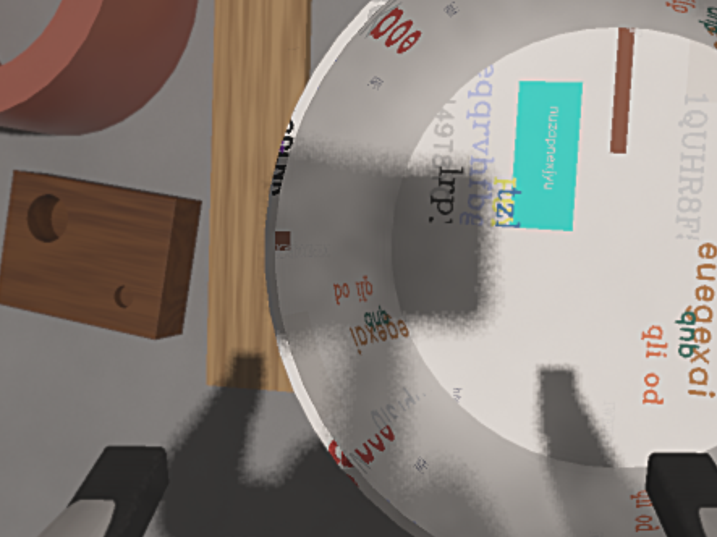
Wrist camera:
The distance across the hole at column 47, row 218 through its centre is 1.6 cm.
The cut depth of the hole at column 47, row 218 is 1.2 cm.
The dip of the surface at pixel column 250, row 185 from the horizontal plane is 0 deg.
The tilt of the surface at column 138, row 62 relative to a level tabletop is 90 deg.
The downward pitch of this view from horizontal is 71 deg.
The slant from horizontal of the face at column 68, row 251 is 0 deg.
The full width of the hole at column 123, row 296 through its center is 0.7 cm.
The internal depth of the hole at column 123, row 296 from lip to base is 0.3 cm.
